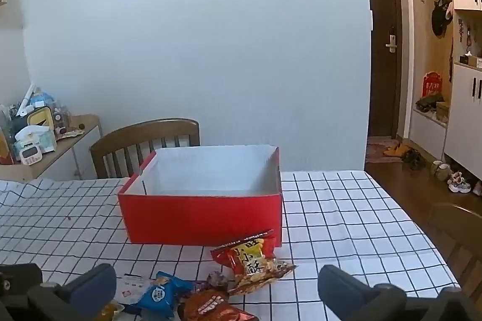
For the red-brown packet @ (212, 313) versus the red-yellow packet @ (252, 262), the deeper object is the red-yellow packet.
The open red box has a width of 27.7 centimetres.
Looking at the blue packet @ (160, 294) and the open red box, what sits nearer the lens is the blue packet.
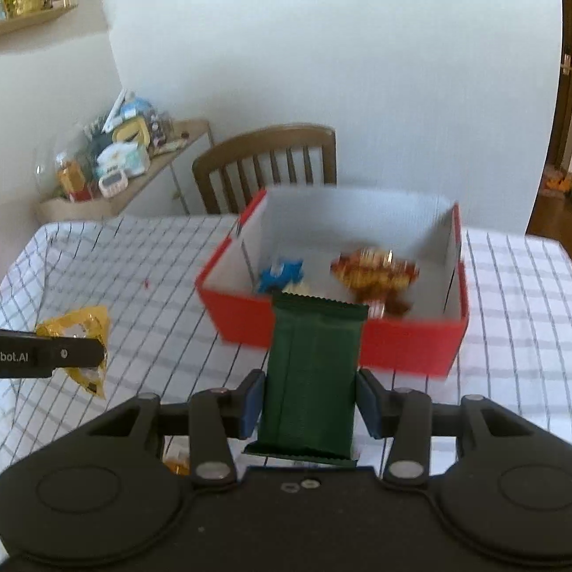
For the checked table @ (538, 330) versus the wooden chair, the deeper object is the wooden chair.
The red-orange packet @ (372, 274) has a width of 5.2 centimetres.
Looking at the blue packet @ (281, 273) and the side shelf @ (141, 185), what sits nearer the lens is the blue packet.
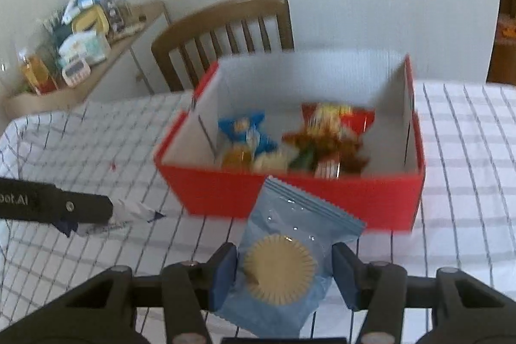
The round biscuit has a width of 3.2 centimetres.
